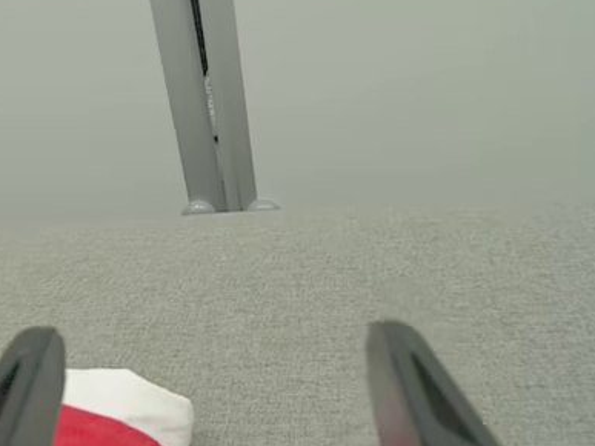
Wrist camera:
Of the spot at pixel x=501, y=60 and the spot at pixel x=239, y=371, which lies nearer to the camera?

Between the spot at pixel x=501, y=60 and the spot at pixel x=239, y=371, the one more in the foreground is the spot at pixel x=239, y=371.

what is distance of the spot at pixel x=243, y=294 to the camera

Along the camera's viewing axis, the spot at pixel x=243, y=294 is 36.9 centimeters out.

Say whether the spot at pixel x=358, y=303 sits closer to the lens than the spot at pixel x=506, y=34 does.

yes

